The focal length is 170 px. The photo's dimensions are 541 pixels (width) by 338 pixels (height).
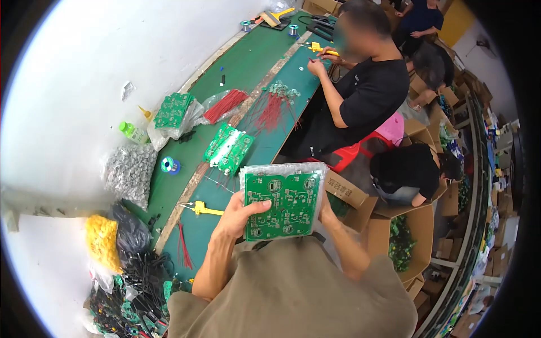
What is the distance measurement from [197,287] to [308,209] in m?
0.309

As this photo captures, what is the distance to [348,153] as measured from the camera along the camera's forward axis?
0.939m

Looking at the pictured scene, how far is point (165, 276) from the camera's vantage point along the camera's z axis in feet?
1.868

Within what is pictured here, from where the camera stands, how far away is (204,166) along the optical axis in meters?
0.669

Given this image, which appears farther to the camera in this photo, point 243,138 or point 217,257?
point 243,138

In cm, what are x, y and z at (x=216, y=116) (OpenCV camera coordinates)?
(-19.1, -24.0, 69.5)

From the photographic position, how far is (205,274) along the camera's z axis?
317mm

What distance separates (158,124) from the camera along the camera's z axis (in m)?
0.614

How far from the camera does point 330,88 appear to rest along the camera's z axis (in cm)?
57.7

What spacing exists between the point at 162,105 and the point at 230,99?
31.6 cm

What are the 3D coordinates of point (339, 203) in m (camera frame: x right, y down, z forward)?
(0.650, 0.252, 1.304)

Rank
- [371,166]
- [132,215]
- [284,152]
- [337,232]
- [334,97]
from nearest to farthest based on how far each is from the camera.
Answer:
[337,232] → [334,97] → [132,215] → [284,152] → [371,166]

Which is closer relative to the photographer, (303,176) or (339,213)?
(303,176)

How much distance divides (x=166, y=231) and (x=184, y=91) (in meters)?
0.667

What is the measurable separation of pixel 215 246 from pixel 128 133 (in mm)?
590

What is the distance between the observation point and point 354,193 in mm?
1163

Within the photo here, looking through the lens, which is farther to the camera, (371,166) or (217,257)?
(371,166)

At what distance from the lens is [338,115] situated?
1.834ft

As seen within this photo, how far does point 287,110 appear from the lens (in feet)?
2.312

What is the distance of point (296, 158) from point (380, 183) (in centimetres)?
72.9

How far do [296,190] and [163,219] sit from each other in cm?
60.9

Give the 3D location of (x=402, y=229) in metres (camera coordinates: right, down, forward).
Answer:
(1.218, 0.487, 1.055)

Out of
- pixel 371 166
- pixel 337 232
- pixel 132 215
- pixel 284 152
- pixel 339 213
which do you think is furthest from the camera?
pixel 339 213
